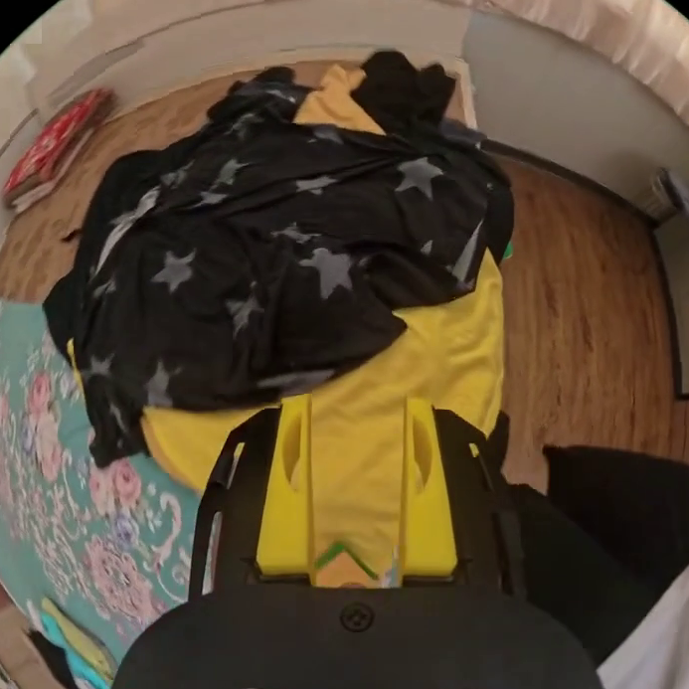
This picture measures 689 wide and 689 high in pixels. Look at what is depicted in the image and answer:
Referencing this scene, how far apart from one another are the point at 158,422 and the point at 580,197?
243.8 cm

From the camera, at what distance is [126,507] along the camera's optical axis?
37.6 centimetres

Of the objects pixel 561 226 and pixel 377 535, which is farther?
pixel 561 226

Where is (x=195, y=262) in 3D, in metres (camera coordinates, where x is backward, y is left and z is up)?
(-0.401, 0.229, 0.133)

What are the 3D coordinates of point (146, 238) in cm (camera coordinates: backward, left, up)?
(-41.5, 34.4, 20.1)

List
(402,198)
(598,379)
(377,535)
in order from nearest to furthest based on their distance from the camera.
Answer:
(377,535) → (402,198) → (598,379)

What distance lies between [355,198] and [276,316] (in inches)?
9.07

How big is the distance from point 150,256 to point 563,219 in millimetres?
2031

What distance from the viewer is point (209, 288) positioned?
15.11 inches

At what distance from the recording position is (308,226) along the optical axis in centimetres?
41.3

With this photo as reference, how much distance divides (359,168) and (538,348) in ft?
3.863

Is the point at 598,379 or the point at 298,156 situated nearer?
the point at 298,156

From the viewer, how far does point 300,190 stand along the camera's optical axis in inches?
17.05

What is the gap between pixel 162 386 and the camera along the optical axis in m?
0.360

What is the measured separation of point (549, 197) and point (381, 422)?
1.974m

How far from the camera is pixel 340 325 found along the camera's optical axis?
348 mm

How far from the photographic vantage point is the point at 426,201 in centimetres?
41.1

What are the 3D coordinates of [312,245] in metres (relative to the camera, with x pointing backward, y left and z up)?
(-0.384, 0.044, 0.139)

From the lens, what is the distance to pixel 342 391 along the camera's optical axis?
13.80 inches

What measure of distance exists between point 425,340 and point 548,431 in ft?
3.721

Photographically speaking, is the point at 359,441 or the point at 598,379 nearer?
the point at 359,441

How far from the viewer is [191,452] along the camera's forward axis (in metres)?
0.323

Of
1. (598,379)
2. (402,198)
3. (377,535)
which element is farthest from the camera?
(598,379)
